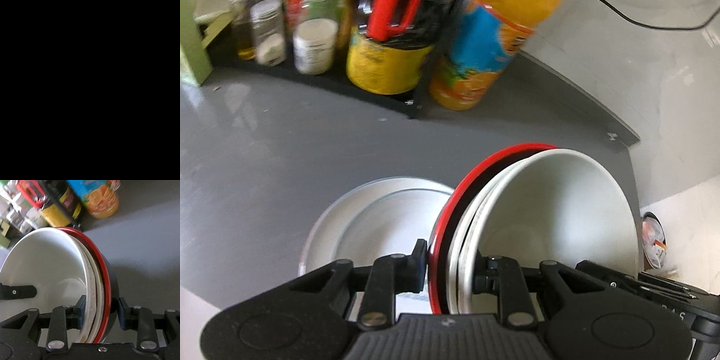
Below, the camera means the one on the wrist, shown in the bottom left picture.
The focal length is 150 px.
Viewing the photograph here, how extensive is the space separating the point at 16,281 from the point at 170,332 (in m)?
0.191

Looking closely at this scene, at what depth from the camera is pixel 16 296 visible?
18.4 cm

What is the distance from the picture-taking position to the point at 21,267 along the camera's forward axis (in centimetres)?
19.5

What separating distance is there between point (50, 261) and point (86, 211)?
0.284 meters

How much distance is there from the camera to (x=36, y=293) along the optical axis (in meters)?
0.207

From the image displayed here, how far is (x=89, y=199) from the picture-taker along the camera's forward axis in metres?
0.322

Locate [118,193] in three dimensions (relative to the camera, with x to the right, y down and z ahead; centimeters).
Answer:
(8.0, -22.0, 40.8)

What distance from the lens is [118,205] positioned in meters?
0.384

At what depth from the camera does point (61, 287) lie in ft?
0.682

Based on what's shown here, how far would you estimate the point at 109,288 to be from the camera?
0.400ft

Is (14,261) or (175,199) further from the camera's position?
(175,199)

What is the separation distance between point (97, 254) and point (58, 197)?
0.267 m

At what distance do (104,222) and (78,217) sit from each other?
72mm

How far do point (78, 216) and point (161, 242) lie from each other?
0.224 meters

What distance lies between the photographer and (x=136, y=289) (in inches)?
11.44

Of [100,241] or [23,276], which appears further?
[100,241]

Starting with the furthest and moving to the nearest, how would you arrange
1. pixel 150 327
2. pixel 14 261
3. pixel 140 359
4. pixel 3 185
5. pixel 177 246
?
pixel 3 185
pixel 177 246
pixel 14 261
pixel 150 327
pixel 140 359

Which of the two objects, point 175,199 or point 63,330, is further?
point 175,199

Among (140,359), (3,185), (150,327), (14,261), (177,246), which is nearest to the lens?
(140,359)

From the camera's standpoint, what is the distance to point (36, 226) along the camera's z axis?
1.502 ft

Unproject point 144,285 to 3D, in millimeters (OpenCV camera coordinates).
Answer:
(105, 31, 286)

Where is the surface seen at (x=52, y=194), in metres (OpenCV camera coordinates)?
(-0.081, -0.157, 0.296)

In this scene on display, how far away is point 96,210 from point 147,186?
0.572 feet
